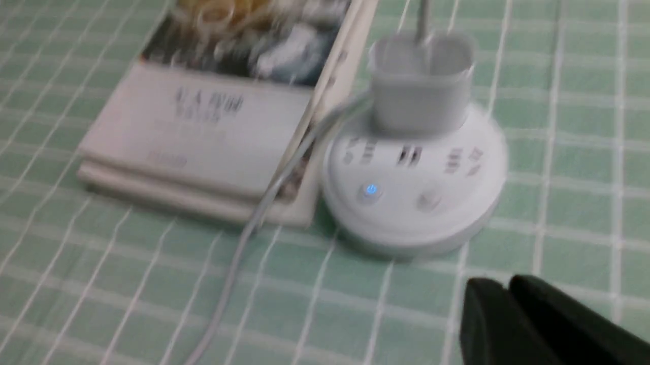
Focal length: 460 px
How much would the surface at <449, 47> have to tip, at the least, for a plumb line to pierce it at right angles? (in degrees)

Approx. 61°.

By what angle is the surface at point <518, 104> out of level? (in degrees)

Approx. 0°.

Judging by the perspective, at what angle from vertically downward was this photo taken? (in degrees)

Approx. 32°.

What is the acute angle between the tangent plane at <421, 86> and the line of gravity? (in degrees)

Approx. 7°.

